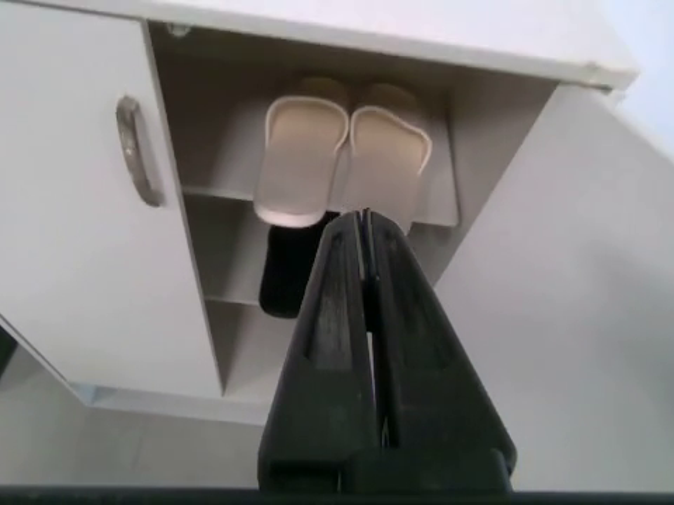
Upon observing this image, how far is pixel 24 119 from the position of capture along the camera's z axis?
383 millimetres

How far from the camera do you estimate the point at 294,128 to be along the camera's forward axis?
0.566 m

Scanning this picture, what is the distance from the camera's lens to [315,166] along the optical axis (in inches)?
21.44

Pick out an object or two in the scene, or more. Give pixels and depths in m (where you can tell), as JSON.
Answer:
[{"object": "flat beige slippers", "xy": [302, 147], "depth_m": 0.554}, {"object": "top shelf", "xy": [441, 211]}]

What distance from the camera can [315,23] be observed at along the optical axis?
1.171 feet

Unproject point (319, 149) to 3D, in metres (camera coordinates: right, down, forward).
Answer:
(-0.021, -0.126, 0.558)

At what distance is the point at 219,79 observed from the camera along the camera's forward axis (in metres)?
0.622

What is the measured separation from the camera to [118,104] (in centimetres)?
36.8

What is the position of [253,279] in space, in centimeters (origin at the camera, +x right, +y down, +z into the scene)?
(-12.2, 4.0, 66.7)

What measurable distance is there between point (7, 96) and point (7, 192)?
122 millimetres

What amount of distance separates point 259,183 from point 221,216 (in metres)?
0.216

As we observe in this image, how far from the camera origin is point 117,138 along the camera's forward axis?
1.306ft

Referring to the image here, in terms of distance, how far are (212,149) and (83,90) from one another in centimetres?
19.7

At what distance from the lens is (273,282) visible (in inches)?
25.88
